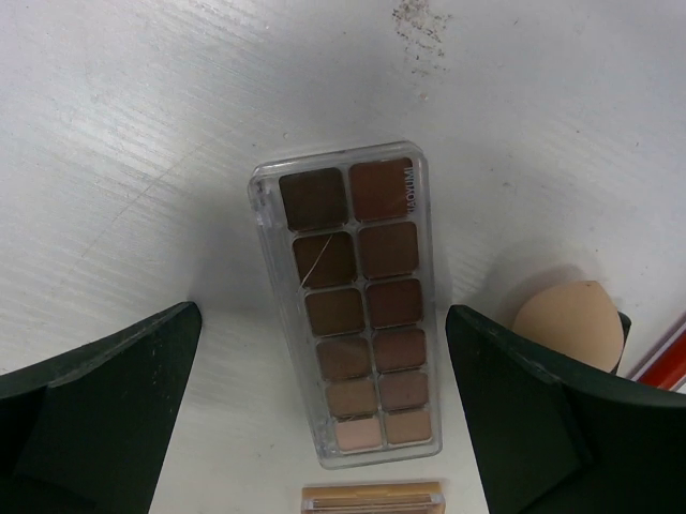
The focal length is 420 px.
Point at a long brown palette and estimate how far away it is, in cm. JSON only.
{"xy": [359, 306], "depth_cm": 14.5}
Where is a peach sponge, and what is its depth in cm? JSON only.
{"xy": [568, 324], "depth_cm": 13.0}
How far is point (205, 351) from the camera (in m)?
0.157
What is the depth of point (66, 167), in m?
0.123
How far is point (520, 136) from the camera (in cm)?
12.4
